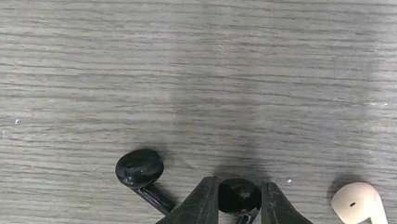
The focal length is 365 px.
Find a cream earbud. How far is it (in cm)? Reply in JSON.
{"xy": [356, 203], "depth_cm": 13.8}
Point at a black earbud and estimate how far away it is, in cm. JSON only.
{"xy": [240, 198], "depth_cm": 14.4}
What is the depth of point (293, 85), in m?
0.14
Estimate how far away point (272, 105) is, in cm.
14.3
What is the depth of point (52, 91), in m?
0.15
